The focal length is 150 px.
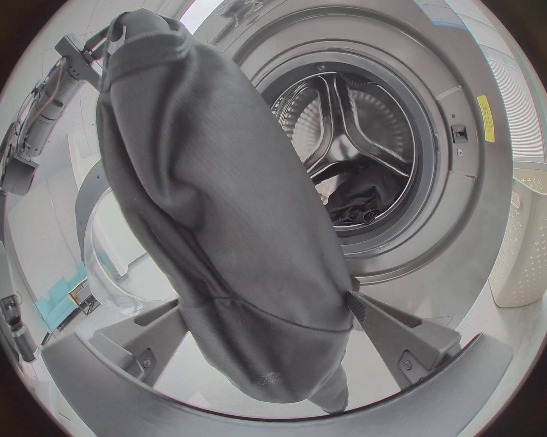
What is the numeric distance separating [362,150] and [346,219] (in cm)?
22.9

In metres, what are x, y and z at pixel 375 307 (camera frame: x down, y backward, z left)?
(0.050, -0.064, -0.056)

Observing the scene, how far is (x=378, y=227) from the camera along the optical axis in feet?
0.745

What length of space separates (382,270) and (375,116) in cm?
40.5

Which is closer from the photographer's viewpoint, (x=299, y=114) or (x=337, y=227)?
(x=337, y=227)

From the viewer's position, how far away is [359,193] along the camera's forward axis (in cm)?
28.8

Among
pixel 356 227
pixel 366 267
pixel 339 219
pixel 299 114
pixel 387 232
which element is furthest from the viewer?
pixel 299 114

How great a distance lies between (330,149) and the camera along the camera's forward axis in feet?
1.372

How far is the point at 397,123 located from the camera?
0.968ft

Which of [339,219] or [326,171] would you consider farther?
[326,171]

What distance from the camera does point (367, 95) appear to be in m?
0.301

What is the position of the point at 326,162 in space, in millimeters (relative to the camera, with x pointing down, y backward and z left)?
(-179, -451, -172)

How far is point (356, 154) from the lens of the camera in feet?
1.262

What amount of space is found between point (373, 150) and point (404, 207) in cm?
26.2

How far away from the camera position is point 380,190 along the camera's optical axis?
0.750ft

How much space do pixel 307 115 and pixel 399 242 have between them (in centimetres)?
44.7

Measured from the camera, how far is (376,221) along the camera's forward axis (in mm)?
240
